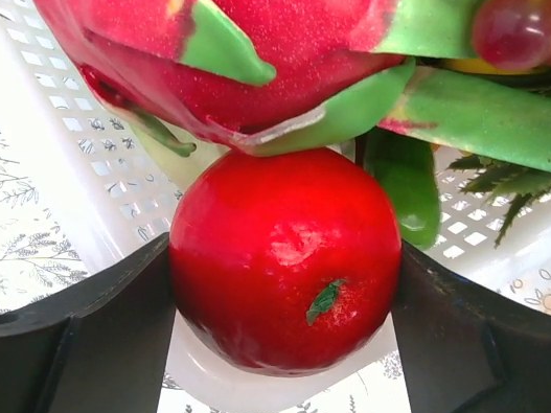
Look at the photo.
Q: Need depth of pixel [475, 376] from the camera. In inches, please. Leave out the unit.
A: 3.1
Q: In terms of distance to the camera, which is greater: pixel [518, 384] or pixel [280, 209]?
A: pixel [280, 209]
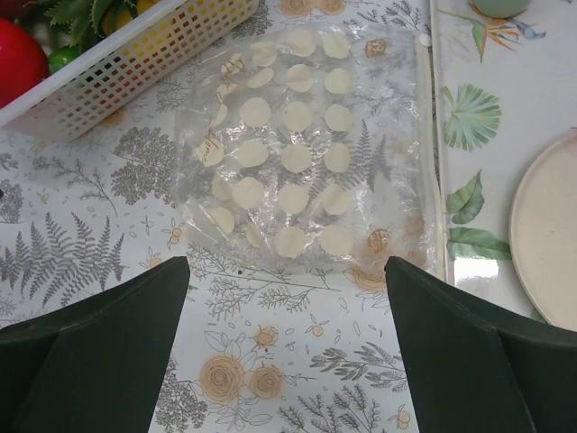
Q: Need depth of pixel [166, 150] from the camera. In inches, please. Leave out the unit.
A: 15.1
Q: In terms of distance to the camera, which is greater: pixel [20, 142] or pixel [207, 399]?
A: pixel [20, 142]
